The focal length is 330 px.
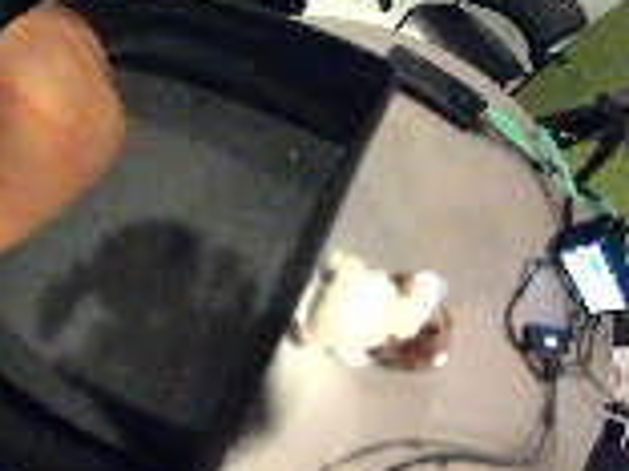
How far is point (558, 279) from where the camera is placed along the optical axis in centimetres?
39.2

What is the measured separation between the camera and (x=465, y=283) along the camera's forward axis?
0.36 meters

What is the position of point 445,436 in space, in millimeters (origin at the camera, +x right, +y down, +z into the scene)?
(147, 210, 293)

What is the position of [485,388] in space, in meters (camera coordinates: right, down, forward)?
(0.203, 0.167, 0.321)

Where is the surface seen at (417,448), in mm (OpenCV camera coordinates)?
(112, 216, 283)

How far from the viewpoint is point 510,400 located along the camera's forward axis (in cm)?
32.4

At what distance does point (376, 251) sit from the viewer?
34.1cm

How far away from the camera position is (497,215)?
0.40 m

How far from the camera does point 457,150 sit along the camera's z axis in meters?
0.42

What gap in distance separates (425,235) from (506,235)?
134mm

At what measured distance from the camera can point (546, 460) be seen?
31.3 centimetres

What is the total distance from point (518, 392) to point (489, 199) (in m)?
0.25

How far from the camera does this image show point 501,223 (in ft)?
1.31

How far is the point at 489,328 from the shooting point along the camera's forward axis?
1.137ft

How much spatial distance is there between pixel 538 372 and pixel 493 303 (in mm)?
123
